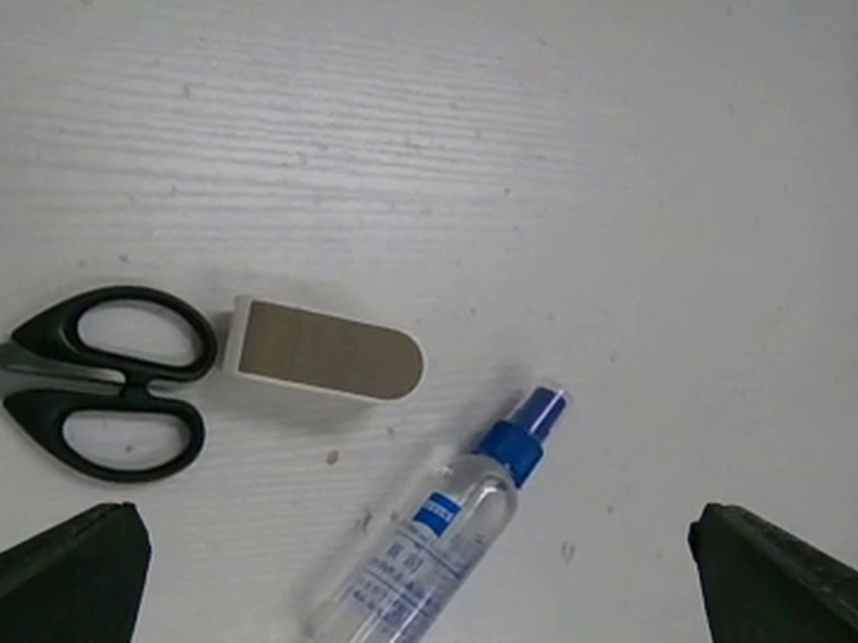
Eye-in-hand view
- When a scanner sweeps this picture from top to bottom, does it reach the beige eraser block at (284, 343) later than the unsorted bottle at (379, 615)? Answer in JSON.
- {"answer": "no"}
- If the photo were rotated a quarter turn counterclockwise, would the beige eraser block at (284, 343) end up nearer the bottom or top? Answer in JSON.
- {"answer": "bottom"}
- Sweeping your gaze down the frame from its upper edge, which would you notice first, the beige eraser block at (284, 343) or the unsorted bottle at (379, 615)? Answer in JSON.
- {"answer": "the beige eraser block"}
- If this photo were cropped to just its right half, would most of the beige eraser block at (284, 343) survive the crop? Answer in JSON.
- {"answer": "no"}
